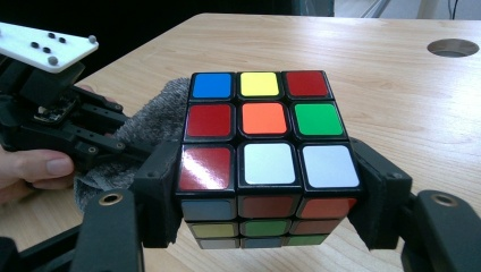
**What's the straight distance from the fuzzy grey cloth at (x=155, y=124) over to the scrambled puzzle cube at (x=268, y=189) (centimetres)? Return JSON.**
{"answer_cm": 19.2}

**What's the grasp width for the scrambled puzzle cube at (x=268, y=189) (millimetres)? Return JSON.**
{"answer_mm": 57}

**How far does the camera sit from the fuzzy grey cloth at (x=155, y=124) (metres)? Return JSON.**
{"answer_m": 0.241}

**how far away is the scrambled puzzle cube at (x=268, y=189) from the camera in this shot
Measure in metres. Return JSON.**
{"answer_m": 0.074}

